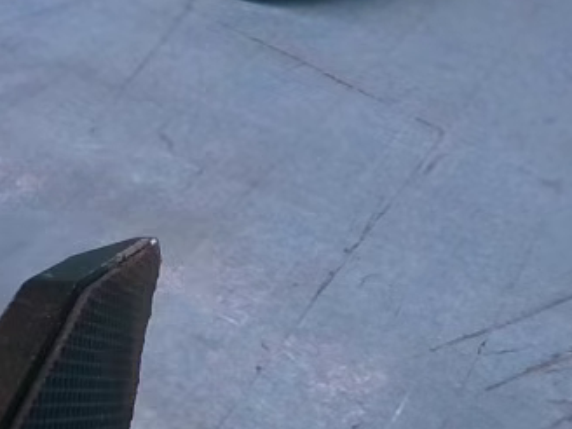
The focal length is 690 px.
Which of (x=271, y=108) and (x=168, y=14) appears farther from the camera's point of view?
(x=168, y=14)

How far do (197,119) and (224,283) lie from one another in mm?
65

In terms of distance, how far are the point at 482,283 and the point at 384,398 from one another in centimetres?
3.8

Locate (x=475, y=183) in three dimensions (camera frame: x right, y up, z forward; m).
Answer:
(0.050, 0.008, 0.180)

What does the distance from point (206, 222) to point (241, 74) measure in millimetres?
68

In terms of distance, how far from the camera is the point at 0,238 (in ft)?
0.558

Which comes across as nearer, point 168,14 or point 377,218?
point 377,218

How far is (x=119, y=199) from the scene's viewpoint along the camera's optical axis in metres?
0.180

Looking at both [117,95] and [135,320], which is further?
[117,95]

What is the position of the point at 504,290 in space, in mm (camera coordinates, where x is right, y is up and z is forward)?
(49, -17, 154)

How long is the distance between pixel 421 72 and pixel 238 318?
11.1 cm

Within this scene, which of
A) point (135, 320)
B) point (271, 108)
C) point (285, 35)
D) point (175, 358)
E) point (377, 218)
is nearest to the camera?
point (135, 320)

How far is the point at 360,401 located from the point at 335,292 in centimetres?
2.8

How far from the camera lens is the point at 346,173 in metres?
0.185

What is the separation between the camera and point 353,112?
0.671 ft

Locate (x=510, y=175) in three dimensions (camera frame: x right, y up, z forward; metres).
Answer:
(0.060, 0.010, 0.182)

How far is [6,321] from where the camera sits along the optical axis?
74 mm

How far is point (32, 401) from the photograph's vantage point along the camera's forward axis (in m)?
0.065

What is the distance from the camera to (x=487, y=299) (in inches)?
6.00

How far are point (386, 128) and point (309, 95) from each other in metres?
0.028

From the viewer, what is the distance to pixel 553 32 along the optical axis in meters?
0.236

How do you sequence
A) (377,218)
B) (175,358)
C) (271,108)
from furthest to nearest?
(271,108), (377,218), (175,358)

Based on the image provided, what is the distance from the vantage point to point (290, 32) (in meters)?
0.240
